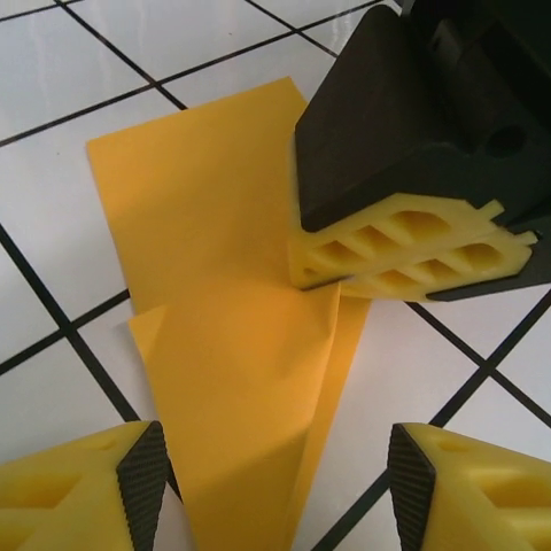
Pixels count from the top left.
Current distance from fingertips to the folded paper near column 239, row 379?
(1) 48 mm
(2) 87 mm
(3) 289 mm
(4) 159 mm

(1) 48 mm

